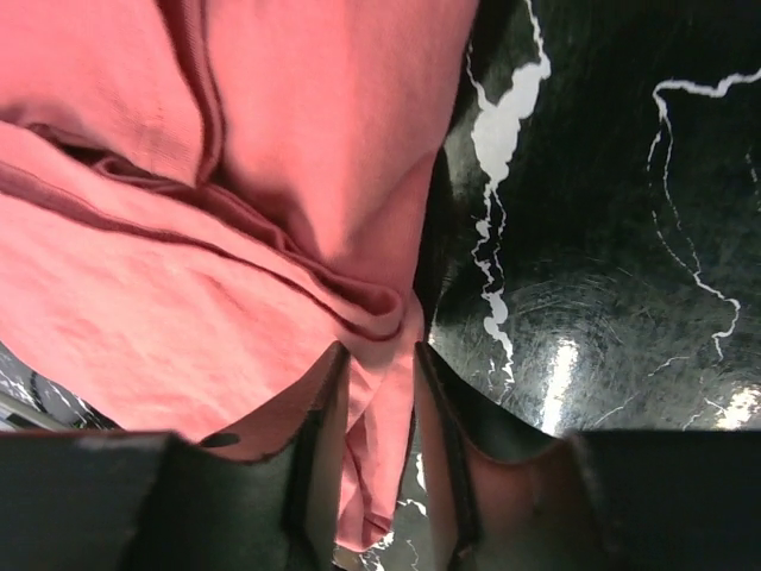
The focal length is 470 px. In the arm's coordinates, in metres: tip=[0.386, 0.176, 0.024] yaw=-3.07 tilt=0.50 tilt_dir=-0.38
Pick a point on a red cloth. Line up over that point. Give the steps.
Red cloth: pixel (215, 163)
Where the gripper would land: (379, 351)
Error right in the image ≈ -0.048 m
Error up in the image ≈ 0.056 m
Image right, in the arm's axes = (cos(yaw), sin(yaw)) = (cos(-3.07), sin(-3.07)) = (-0.997, -0.072)
Image up, in the arm's axes = (-sin(yaw), cos(yaw)) = (0.072, -0.997)
Move = error right × image right + error up × image up = -0.048 × (-0.997, -0.072) + 0.056 × (0.072, -0.997) = (0.052, -0.052) m
Target = tip + move = (0.386, 0.176) + (0.052, -0.052) = (0.438, 0.124) m
Length of the move = √(0.052² + (-0.052)²) = 0.074 m
Lined up already (within 0.02 m)? 0.074 ≥ 0.02, so no
